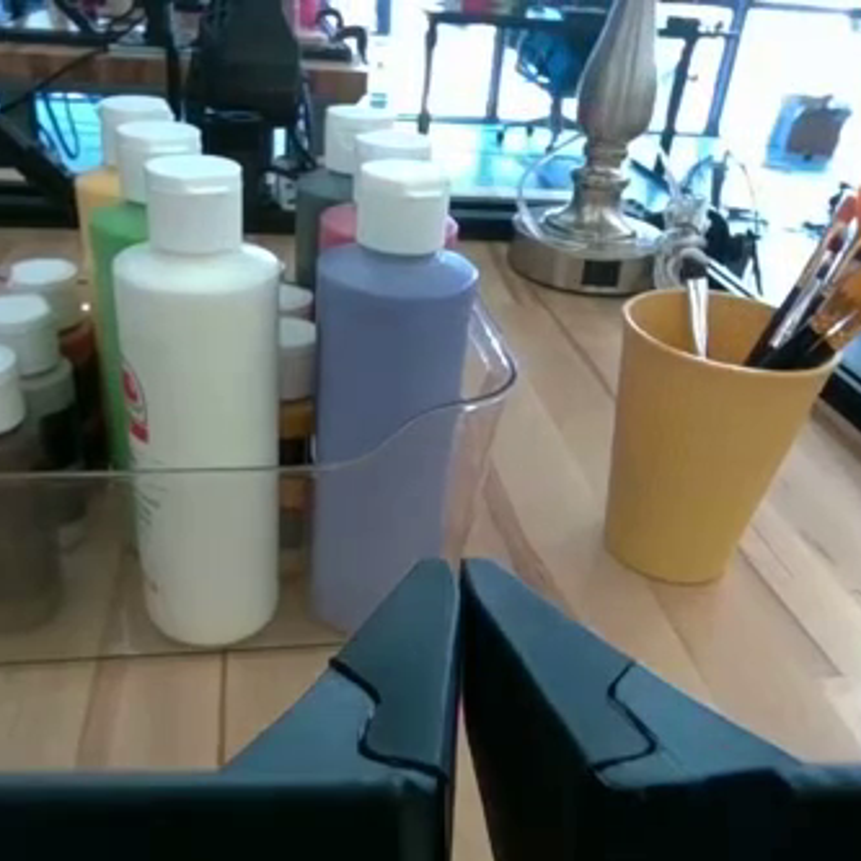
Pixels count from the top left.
Quick check: width of the white bottle @ (195, 280), in cm? Roughly is fine. Tell me briefly.
Probably around 4 cm.
which one is more distant the matte yellow-orange cup @ (712, 414) or the lilac bottle @ (394, 285)
Tell me briefly.
The matte yellow-orange cup lies farther out.
What does the white bottle @ (195, 280) measure lengthwise, in cm? Roughly is fine. Tell me briefly.
About 16 cm.
Give me the depth of the white bottle @ (195, 280). Answer in cm. Roughly is fine. Tell me briefly.
23 cm or so.
